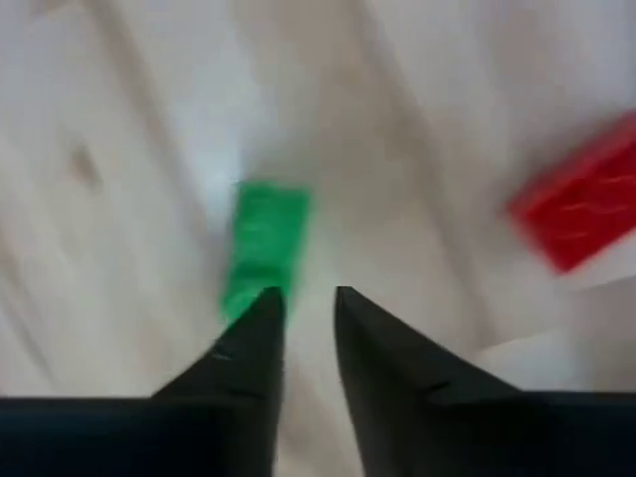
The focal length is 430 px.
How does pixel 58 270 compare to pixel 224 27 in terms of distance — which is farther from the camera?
pixel 58 270

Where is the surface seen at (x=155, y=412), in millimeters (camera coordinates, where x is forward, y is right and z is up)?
(34, -13, -14)

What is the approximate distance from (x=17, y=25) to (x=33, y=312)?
0.145 metres

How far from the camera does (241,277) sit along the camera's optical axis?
0.180 m

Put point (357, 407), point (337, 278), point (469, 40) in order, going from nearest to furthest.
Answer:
point (357, 407) < point (469, 40) < point (337, 278)

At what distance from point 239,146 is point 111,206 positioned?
7.1 cm

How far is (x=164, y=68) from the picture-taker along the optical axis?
187 mm

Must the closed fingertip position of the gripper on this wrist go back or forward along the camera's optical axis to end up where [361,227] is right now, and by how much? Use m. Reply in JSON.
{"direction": "forward", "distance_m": 0.093}

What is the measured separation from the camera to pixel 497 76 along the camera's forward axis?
0.605 ft

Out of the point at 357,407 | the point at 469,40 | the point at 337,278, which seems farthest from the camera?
the point at 337,278

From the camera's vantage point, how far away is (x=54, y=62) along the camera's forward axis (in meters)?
0.188

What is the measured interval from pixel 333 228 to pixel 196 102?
0.085m

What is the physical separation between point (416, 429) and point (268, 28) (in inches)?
6.73

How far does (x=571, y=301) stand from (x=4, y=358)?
298 mm

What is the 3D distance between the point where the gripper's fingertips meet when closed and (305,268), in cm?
9.9

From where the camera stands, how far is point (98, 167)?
20.0cm

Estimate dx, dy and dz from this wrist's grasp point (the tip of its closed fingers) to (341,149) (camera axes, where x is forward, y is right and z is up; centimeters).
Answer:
(8.4, 1.0, 5.8)

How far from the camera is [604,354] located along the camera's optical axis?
213 mm

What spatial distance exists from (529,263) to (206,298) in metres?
0.153

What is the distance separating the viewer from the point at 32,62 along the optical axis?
0.618ft

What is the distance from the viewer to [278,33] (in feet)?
0.599

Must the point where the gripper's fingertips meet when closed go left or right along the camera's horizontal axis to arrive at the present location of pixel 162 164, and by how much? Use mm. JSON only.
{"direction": "left", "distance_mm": 74}

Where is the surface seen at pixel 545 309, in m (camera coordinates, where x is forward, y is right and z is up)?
(0.209, 0.104, -0.033)

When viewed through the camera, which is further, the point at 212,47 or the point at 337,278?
the point at 337,278

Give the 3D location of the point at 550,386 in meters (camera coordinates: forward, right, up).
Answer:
(0.219, 0.111, -0.071)

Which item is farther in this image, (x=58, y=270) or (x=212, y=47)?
(x=58, y=270)

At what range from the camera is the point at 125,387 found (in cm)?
23.1
